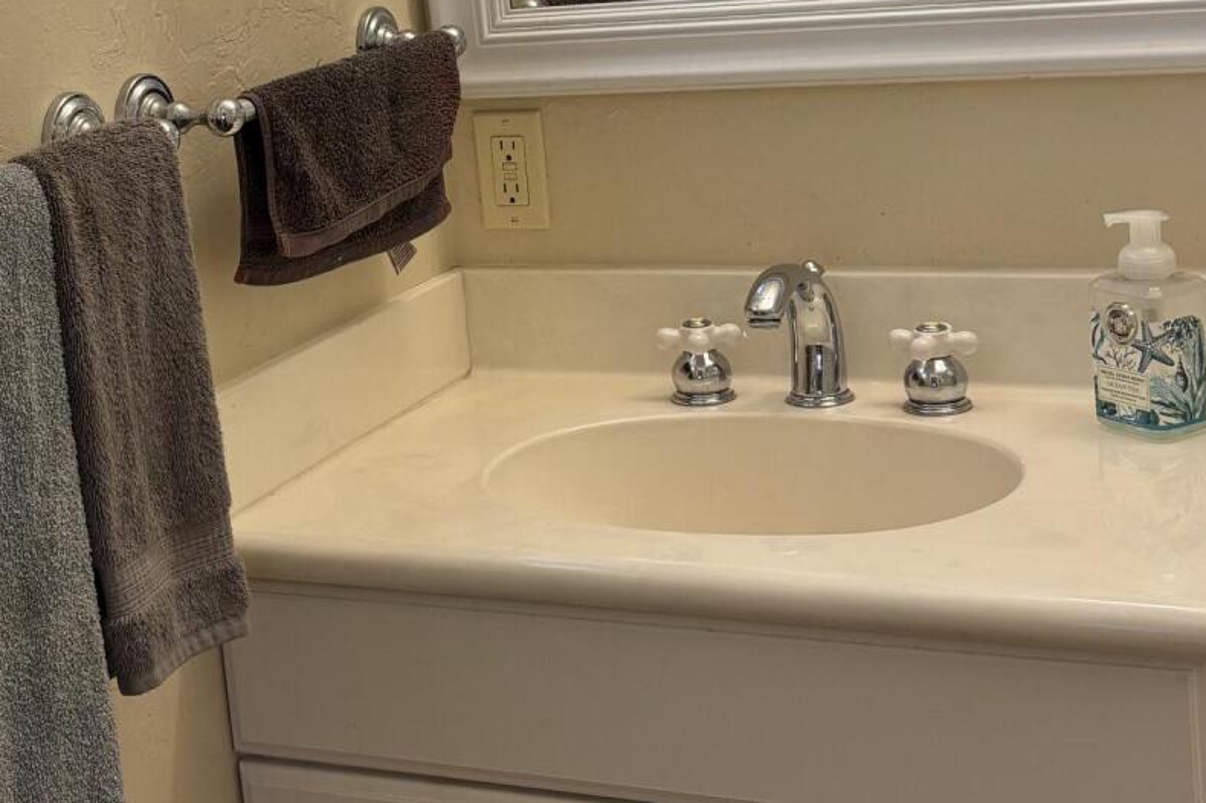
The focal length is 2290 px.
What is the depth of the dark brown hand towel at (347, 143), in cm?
190.9
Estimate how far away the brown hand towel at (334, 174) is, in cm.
190.9
